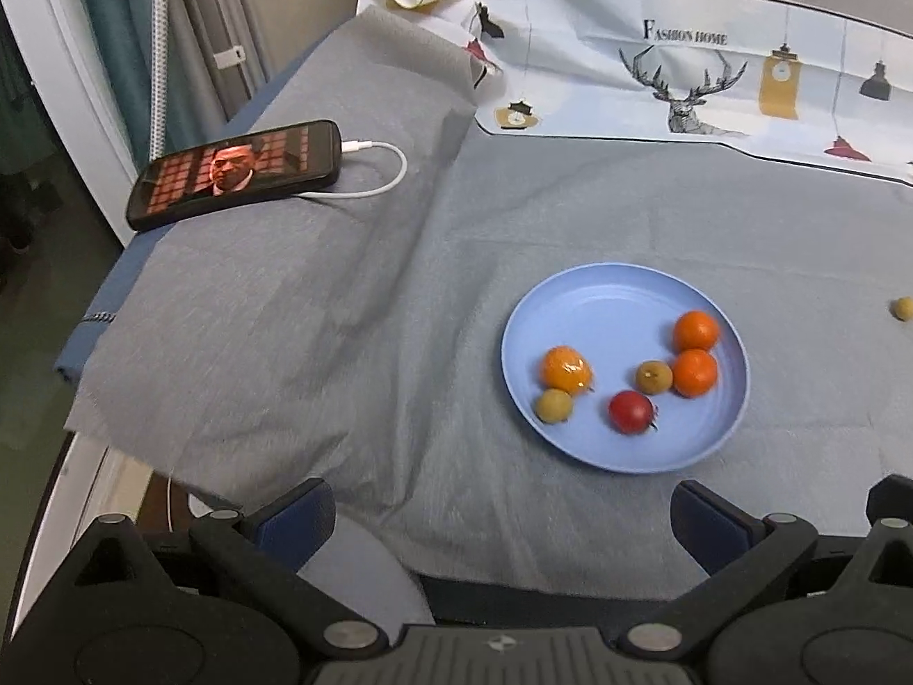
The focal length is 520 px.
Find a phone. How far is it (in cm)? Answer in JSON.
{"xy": [295, 159], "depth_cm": 31.0}
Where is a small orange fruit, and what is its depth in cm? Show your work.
Location: (692, 369)
Edge pixels: (692, 348), (698, 396)
Span in pixels = √((698 − 692)² + (396 − 348)²) = 48 px
Physical span ≈ 3.6 cm
Depth = focal length × physical span / span in pixels = 520 × 3.6 / 48 = 39.0 cm
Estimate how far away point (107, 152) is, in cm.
72.0
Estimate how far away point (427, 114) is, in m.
0.436
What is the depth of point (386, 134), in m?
0.388
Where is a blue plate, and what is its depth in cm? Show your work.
Location: (611, 310)
Edge pixels: (506, 325), (744, 411)
Span in pixels = √((744 − 506)² + (411 − 325)²) = 253 px
Physical span ≈ 19.4 cm
Depth = focal length × physical span / span in pixels = 520 × 19.4 / 253 = 39.9 cm
